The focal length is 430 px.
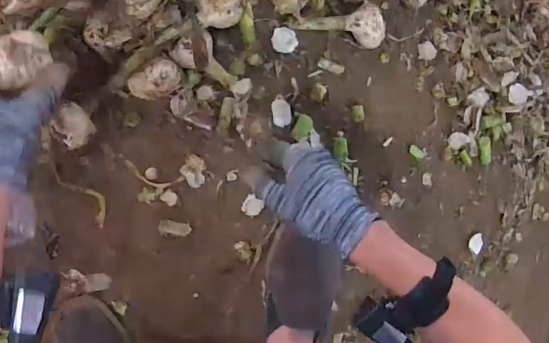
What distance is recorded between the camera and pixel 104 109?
0.445 metres

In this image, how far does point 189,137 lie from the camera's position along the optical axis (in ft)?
1.582

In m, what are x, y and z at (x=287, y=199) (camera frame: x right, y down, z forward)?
(0.012, 0.024, 0.374)

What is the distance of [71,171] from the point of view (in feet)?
1.462

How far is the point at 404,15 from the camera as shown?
0.538 metres

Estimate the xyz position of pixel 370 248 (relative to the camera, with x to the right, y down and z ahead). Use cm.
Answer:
(8.5, 6.2, 36.3)

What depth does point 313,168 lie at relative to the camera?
372mm

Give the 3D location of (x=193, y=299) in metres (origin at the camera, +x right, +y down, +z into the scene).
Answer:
(-0.097, 0.158, 0.512)

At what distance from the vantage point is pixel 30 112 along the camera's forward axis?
290mm

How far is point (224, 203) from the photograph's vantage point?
509mm

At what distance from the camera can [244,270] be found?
20.89 inches

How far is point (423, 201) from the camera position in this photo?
59.9cm
